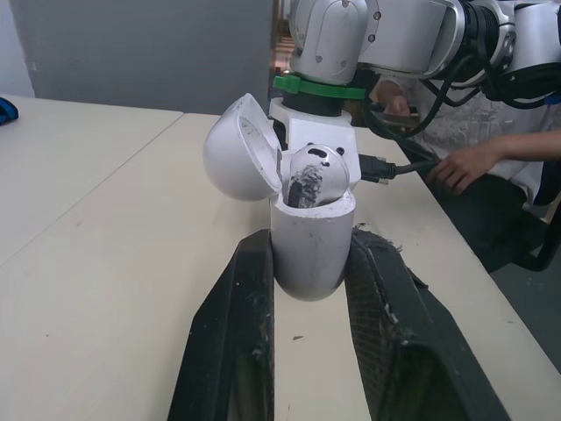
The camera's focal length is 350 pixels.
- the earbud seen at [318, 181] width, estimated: 1.3 cm
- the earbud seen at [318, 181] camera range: 8.0 cm
